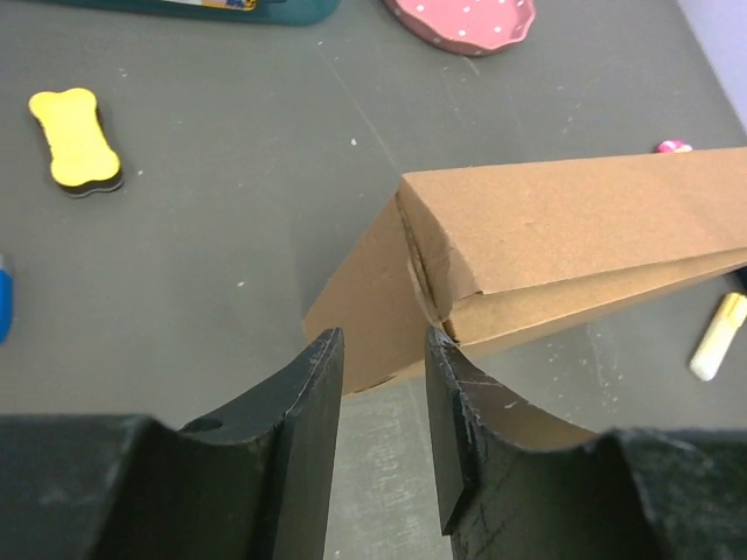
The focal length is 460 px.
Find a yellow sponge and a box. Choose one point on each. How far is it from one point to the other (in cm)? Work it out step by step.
Yellow sponge: at (86, 166), depth: about 28.9 cm
Box: at (504, 256), depth: about 14.9 cm
Offset across the image: about 23.8 cm
Depth offset = 28.9 - 14.9 = 14.0 cm
Distance = sqrt(offset across the image^2 + depth offset^2) = sqrt(23.8^2 + 14.0^2) = 27.6 cm
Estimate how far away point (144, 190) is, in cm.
31.5
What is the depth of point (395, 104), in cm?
42.1
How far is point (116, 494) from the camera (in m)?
0.032
